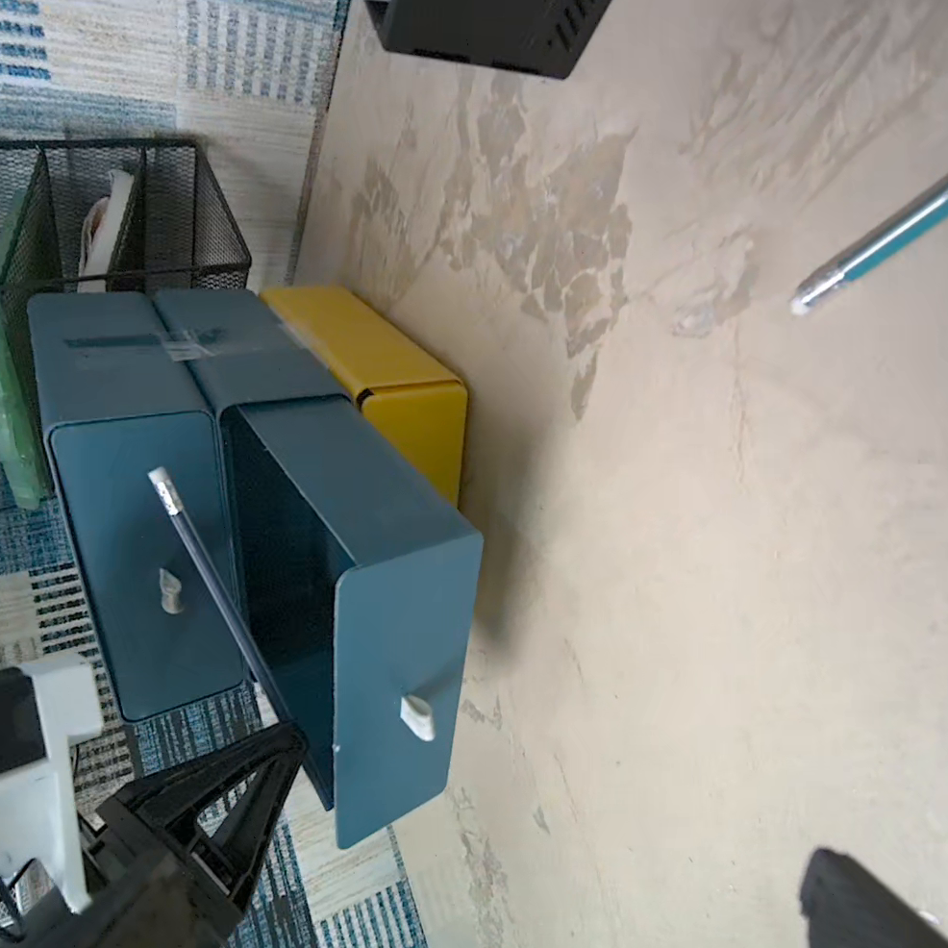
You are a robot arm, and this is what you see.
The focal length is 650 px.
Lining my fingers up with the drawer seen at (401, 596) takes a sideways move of 1.6 in to the left.
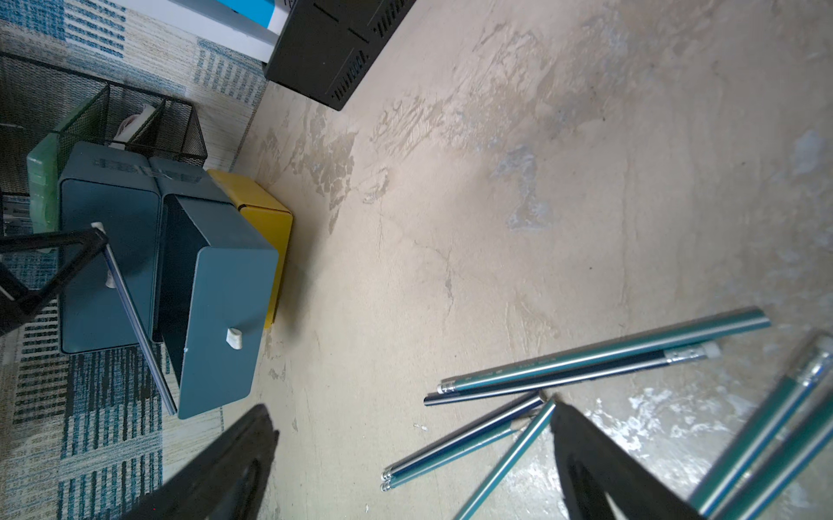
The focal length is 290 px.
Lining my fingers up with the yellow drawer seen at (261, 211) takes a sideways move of 8.2 in to the left.
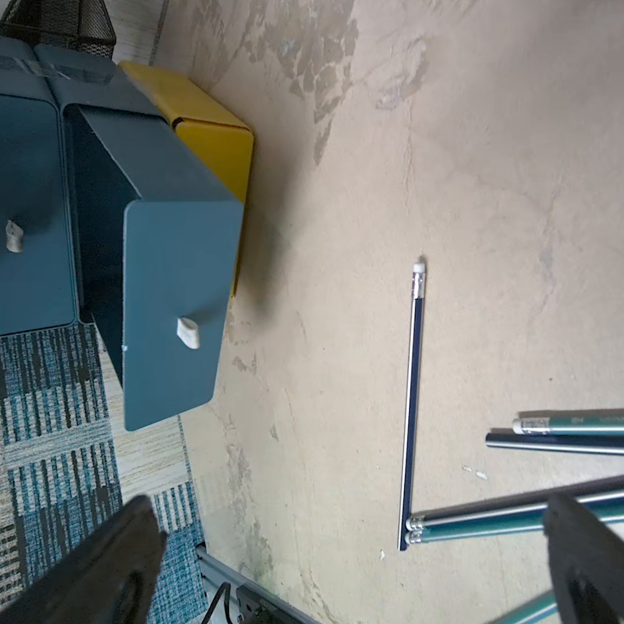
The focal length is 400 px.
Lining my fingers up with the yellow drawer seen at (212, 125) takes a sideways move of 4.9 in to the left.
